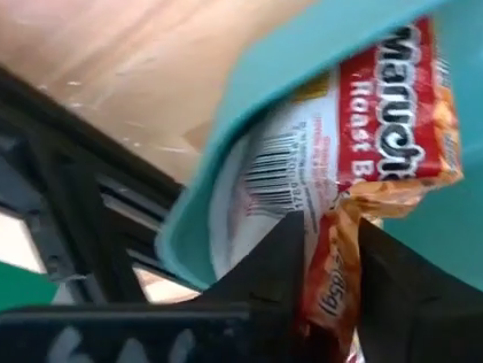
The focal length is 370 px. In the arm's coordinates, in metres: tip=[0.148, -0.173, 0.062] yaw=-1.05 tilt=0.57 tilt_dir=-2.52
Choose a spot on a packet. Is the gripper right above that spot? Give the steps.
Packet: pixel (350, 151)
Going straight down, the gripper lands at: (303, 78)
Error right in the image ≈ 0.006 m
Error up in the image ≈ 0.028 m (measured parallel to the ground, though from here the point appears below the landing spot)
Image right, in the arm's axes = (cos(yaw), sin(yaw)) = (cos(-1.05), sin(-1.05)) = (0.498, -0.867)
Image up, in the arm's axes = (-sin(yaw), cos(yaw)) = (0.867, 0.498)
Move = error right × image right + error up × image up = 0.006 × (0.498, -0.867) + 0.028 × (0.867, 0.498) = (0.027, 0.009) m
New position = tip + move = (0.148, -0.173) + (0.027, 0.009) = (0.175, -0.164) m
Distance to move = √(0.027² + 0.009²) = 0.028 m
Lined up (within 0.02 m)? 0.028 ≥ 0.02, so no
